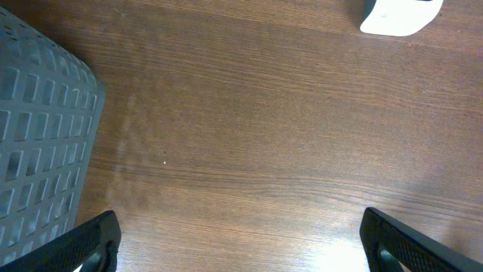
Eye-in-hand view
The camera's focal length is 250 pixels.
the grey basket @ (50, 88) forward offset from the fingertips along the tool axis	6.7 in.
end effector centering move for the grey basket @ (50, 88)	Left by 7.6 in, up by 0.3 in.
